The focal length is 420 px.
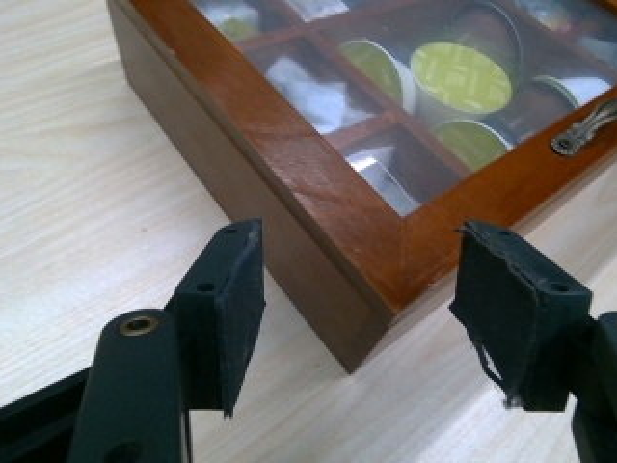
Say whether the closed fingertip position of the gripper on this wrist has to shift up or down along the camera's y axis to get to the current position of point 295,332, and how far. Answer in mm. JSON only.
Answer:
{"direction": "down", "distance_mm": 32}

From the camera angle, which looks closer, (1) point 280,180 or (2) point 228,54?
(1) point 280,180

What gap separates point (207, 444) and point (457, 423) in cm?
8.9

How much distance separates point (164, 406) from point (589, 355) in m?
0.065

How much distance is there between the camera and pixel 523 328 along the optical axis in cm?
7.4

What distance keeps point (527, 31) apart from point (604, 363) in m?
0.222

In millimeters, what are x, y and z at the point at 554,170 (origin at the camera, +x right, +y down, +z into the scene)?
(89, -22, 147)

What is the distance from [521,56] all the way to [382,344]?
0.577 feet

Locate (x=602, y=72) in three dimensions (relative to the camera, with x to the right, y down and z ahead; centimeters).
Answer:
(14.9, -8.1, 20.4)

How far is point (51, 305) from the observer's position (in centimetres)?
15.8

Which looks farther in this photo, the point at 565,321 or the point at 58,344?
the point at 58,344

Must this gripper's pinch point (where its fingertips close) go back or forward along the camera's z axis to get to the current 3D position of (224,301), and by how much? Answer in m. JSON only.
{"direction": "back", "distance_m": 0.041}

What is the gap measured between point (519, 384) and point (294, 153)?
0.093m

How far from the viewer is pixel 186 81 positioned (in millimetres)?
160

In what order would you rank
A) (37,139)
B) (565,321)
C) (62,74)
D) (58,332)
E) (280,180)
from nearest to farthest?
(565,321) → (280,180) → (58,332) → (37,139) → (62,74)

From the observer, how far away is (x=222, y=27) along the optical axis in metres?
0.188

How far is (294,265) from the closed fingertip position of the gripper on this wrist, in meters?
0.043

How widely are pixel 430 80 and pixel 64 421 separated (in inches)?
7.69

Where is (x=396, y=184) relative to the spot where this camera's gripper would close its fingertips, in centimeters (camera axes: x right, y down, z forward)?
(1.7, -2.5, 3.7)

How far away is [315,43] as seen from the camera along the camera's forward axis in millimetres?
189

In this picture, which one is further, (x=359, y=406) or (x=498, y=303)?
(x=359, y=406)

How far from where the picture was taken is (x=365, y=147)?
0.156 meters

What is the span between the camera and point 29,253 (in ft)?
0.554

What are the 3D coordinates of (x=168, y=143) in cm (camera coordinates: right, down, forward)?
(-6.9, -4.3, 21.0)

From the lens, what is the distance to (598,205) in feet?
0.741

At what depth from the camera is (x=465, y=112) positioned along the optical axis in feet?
0.623

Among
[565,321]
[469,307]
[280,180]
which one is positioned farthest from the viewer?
[280,180]
